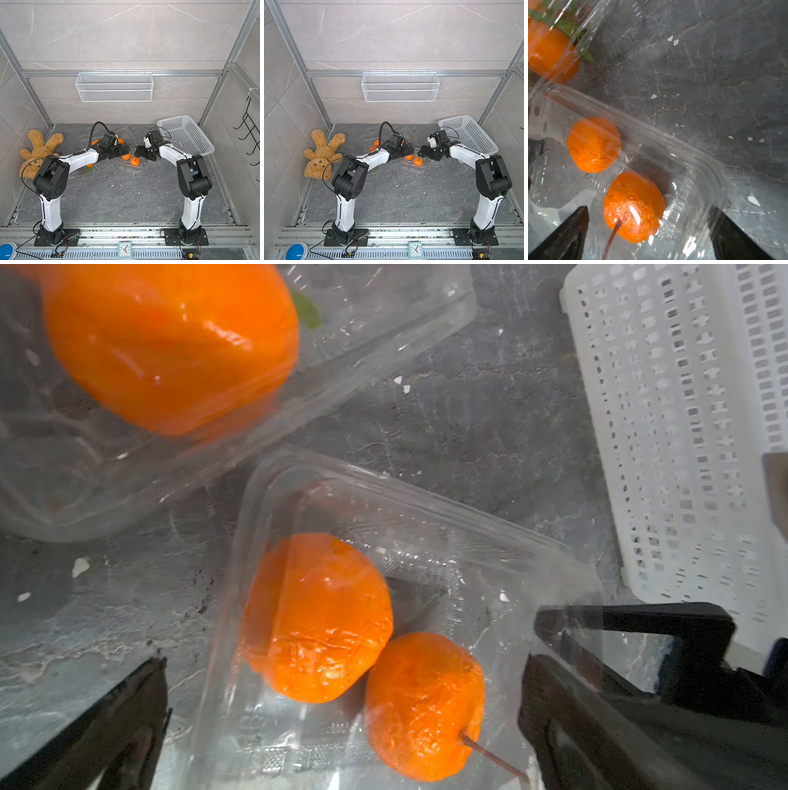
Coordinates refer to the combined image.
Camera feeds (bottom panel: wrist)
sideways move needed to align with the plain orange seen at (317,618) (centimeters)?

left 1.1

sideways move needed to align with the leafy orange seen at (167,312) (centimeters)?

left 4.2

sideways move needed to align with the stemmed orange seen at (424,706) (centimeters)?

right 3.1

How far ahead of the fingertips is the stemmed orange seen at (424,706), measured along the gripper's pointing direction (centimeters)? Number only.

3.1

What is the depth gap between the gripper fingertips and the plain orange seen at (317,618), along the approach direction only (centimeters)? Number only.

3.3

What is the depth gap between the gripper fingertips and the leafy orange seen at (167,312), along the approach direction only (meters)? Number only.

0.030

